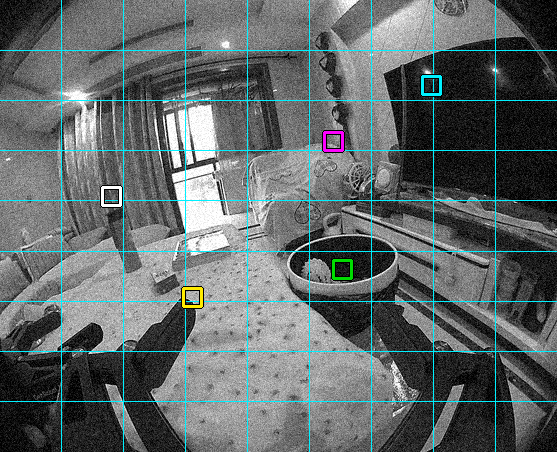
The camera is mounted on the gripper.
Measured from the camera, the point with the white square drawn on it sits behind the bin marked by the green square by 4.6 feet.
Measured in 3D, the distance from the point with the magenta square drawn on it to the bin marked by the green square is 6.4 feet.
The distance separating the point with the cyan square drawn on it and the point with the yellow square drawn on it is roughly 4.1 feet.
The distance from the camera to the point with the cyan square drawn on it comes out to 2.1 feet.
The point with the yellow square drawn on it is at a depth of 1.2 feet.
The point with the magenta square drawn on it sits 6.7 feet from the camera.
